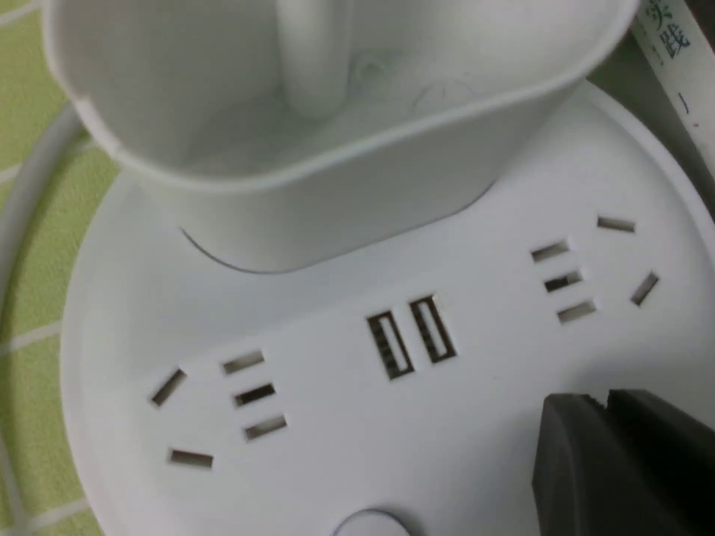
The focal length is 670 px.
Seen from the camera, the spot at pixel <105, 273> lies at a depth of 12.8 centimetres.
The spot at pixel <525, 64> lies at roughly 12.1 centimetres from the camera.
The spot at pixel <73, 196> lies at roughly 15.7 centimetres from the camera.
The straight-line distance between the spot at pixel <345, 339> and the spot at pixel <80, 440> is 5.3 centimetres.
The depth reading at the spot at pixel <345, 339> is 12.6 centimetres.
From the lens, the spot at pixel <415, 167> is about 9.0 centimetres away.
